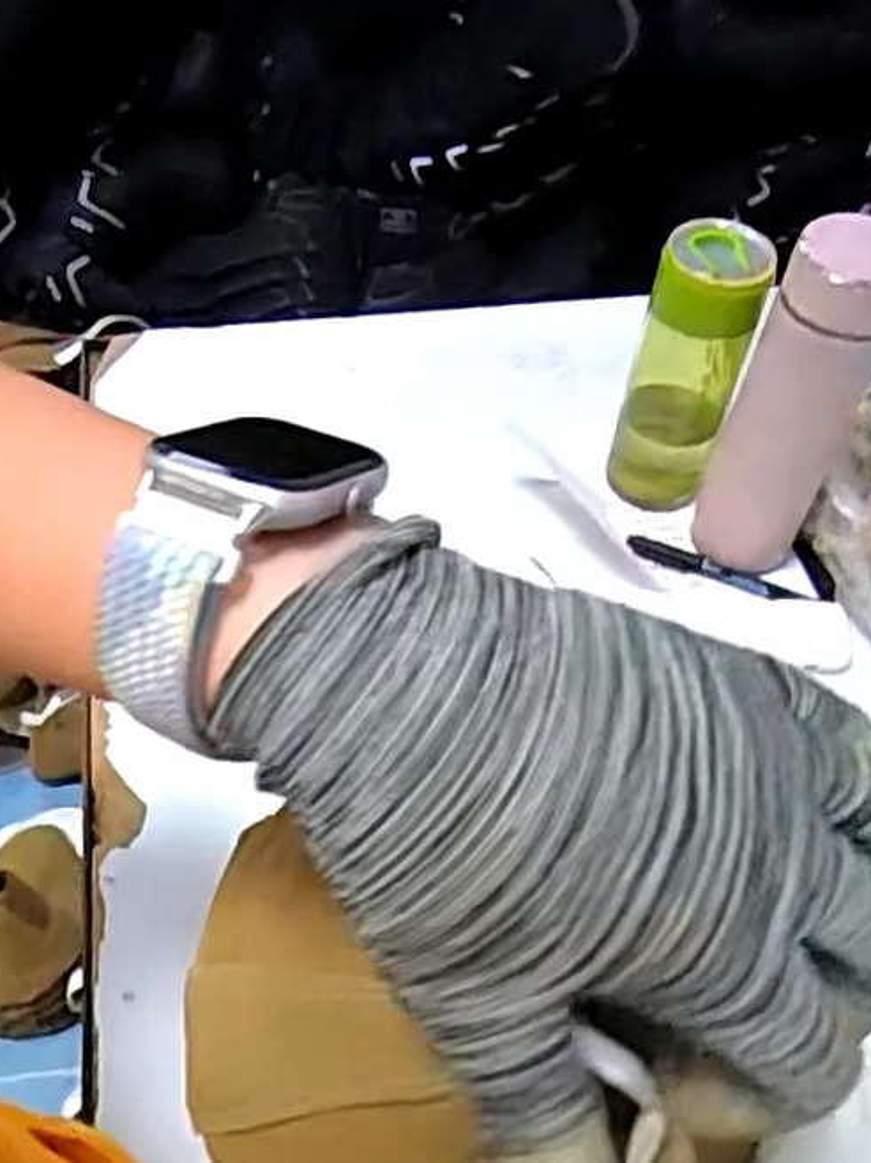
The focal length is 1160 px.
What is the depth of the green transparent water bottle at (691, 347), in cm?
73.5
